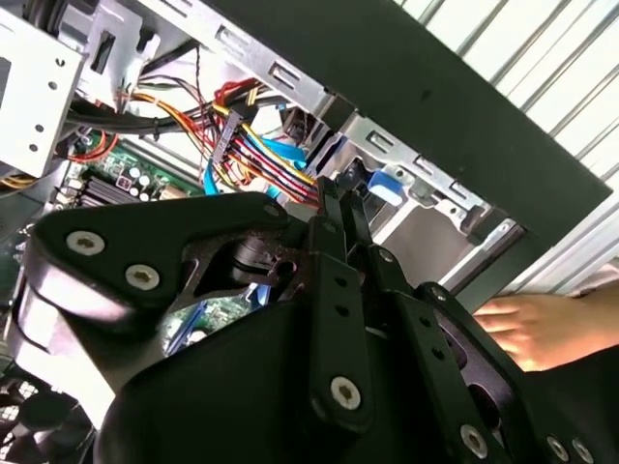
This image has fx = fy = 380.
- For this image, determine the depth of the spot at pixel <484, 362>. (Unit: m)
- I'd estimate 0.101 m.
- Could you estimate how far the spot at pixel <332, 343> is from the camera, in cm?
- Its depth is about 7.3 cm.
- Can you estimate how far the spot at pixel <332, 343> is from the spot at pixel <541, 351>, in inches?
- Roughly 17.0 in.
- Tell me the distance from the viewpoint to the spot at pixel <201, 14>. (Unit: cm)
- 13.1 cm from the camera.
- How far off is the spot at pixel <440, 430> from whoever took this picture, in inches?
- About 2.6 in from the camera.
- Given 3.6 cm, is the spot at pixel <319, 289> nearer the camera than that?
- No
